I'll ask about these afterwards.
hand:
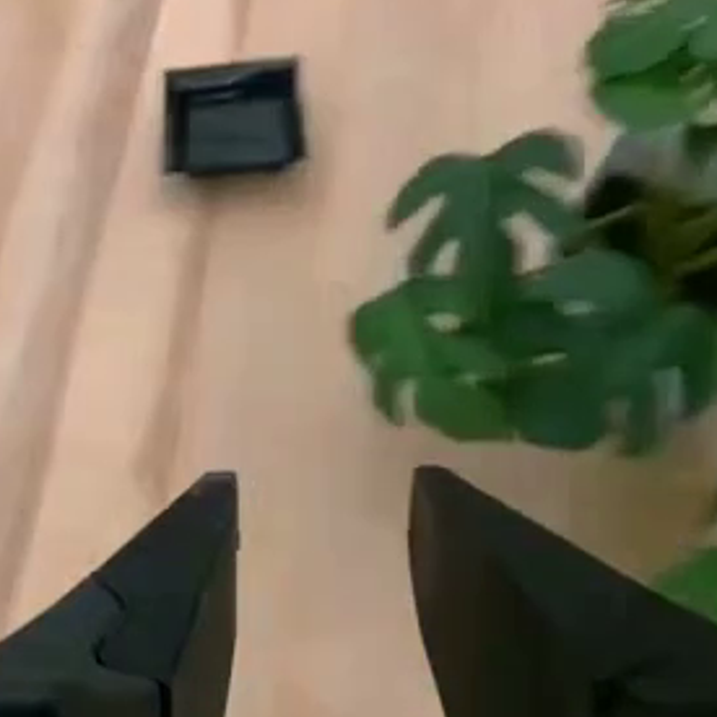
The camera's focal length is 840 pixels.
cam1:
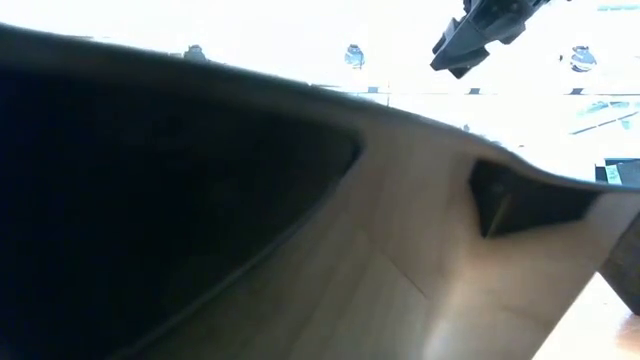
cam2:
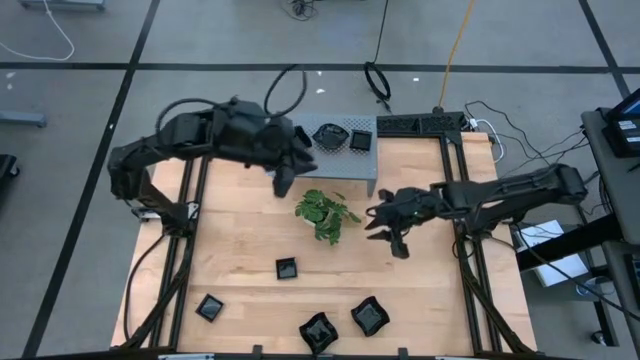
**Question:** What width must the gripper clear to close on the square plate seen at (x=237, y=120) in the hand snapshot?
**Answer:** 2.4 inches.

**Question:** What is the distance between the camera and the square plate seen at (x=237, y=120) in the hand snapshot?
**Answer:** 14.9 inches.

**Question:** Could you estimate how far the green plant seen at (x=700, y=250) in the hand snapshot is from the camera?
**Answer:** 9.3 inches.

